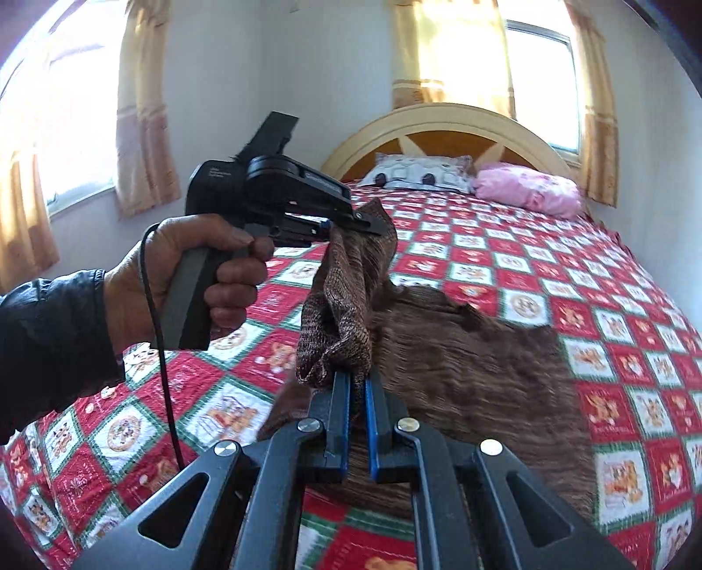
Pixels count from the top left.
Query: Measure how far the surface at (396, 121) and the surface at (388, 445) are from each other.
Result: About 180.2 centimeters.
Query: Does the surface at (140, 392) or the surface at (456, 269) sit farther from the camera?
Result: The surface at (456, 269).
Query: Quick one: depth of the surface at (320, 137)?
Result: About 168.5 centimeters.
Query: Nearer to camera: the surface at (388, 445), or the surface at (396, 121)?
Result: The surface at (388, 445).
Query: Need depth of the surface at (500, 362) from the camera.
Result: About 24.2 centimeters.
Query: Is distance camera to the surface at (498, 423) smaller than 30 centimeters? True or false?
Result: True.
Query: Based on this photo, what's the distance between the surface at (456, 269) and the surface at (498, 423)?
Result: About 33.0 centimeters.
